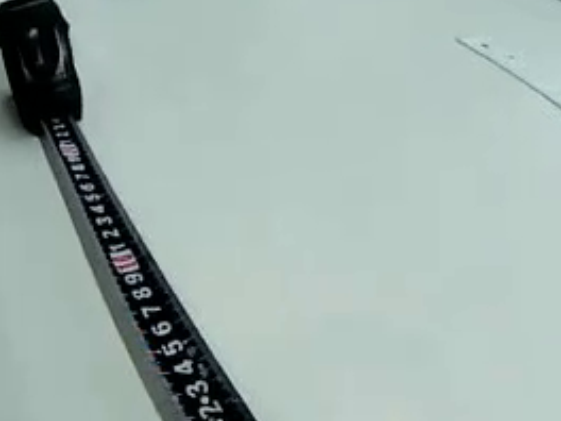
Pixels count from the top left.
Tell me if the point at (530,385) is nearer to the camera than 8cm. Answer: No.
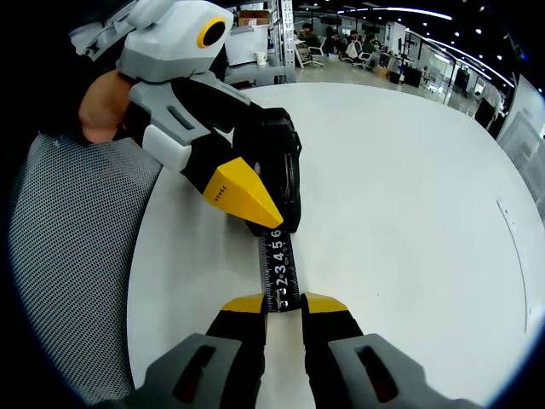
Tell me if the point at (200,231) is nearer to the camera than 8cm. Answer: No.
